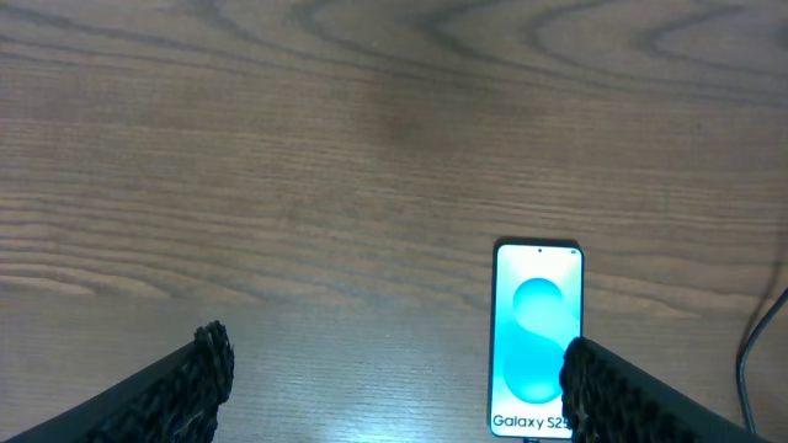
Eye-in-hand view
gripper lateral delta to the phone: right by 0.117 m
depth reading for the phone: 0.331 m
